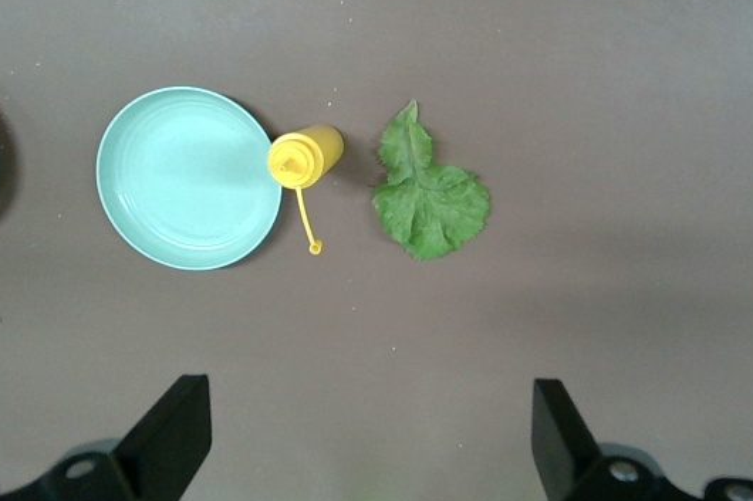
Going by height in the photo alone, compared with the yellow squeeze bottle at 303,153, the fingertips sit lower.
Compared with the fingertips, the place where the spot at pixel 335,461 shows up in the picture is lower.
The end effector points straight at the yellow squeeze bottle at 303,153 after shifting 7.6 cm to the left and 5.7 cm up.
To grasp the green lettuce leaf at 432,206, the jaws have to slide right.
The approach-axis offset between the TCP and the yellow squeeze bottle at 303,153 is 29.4 cm.
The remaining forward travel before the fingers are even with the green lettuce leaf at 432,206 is 43.8 cm.
